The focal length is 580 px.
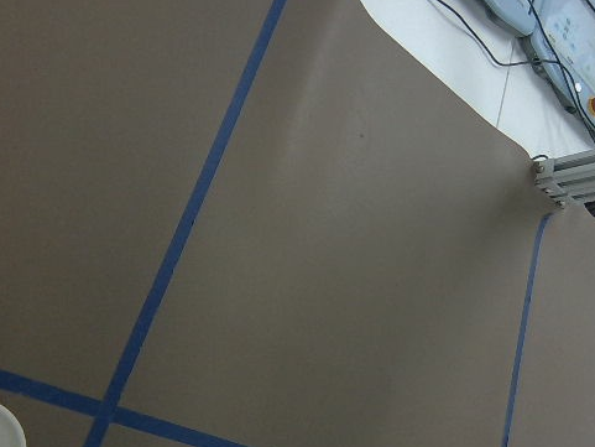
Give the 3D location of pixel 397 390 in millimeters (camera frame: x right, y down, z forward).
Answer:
(88, 148, 503)

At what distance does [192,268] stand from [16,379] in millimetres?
127

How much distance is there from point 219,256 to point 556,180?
0.42 metres

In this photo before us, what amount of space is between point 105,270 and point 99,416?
0.09m

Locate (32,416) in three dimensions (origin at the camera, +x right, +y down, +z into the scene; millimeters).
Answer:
(-153, 112, 341)

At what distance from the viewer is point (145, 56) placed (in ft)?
1.35

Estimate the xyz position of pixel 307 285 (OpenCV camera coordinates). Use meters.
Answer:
(0.008, 0.050, 0.463)

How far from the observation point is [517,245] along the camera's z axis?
2.083 ft

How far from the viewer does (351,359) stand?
0.48 meters

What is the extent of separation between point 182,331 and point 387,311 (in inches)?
7.63

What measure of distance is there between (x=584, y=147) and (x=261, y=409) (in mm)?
778

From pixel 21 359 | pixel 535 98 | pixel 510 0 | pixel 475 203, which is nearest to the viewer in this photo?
pixel 21 359

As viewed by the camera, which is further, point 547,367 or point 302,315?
point 547,367

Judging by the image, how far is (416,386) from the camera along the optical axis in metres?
0.52

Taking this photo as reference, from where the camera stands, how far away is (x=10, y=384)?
337 millimetres

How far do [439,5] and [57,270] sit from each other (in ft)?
2.08

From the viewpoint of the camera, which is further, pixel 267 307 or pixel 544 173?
pixel 544 173

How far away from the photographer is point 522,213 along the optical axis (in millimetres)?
648

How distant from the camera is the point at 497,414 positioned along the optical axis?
57.6cm

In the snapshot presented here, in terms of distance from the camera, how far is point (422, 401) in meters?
0.52

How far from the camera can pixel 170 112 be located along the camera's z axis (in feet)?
1.37

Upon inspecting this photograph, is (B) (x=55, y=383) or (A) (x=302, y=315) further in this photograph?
(A) (x=302, y=315)

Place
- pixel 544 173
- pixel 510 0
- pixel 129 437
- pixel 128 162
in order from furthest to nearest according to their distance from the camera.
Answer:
pixel 510 0, pixel 544 173, pixel 128 162, pixel 129 437
